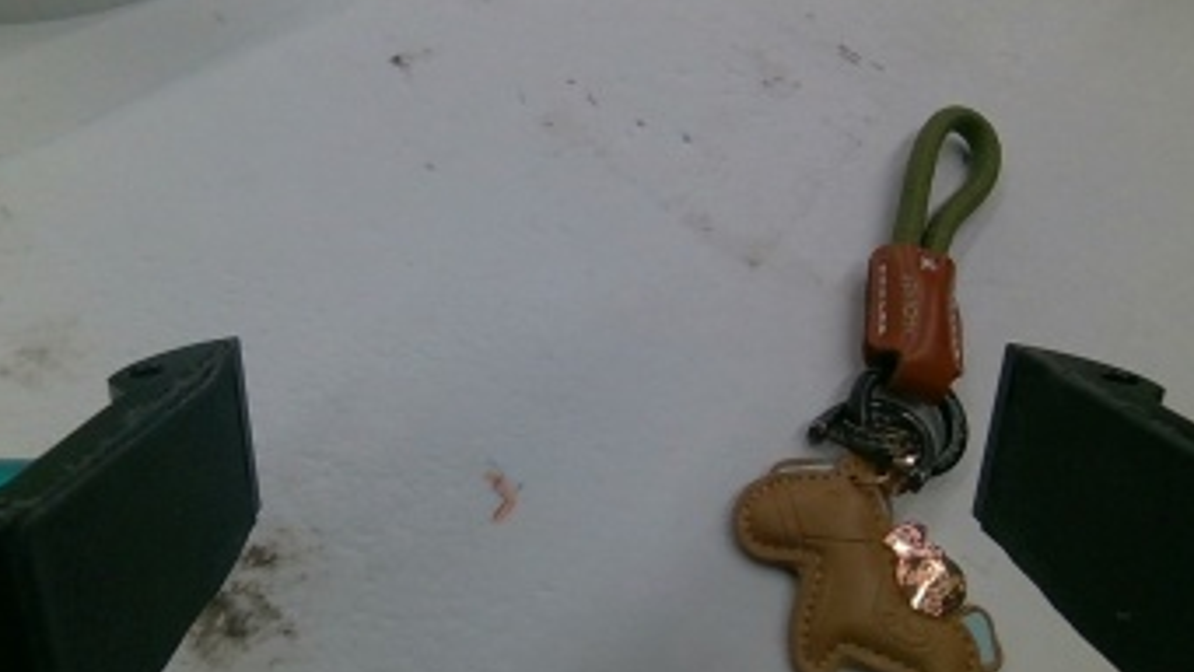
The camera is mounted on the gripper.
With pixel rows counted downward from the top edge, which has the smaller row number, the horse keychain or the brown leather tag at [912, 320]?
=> The brown leather tag.
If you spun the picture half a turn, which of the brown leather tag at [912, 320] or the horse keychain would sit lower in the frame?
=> The brown leather tag.
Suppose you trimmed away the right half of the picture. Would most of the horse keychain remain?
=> No.
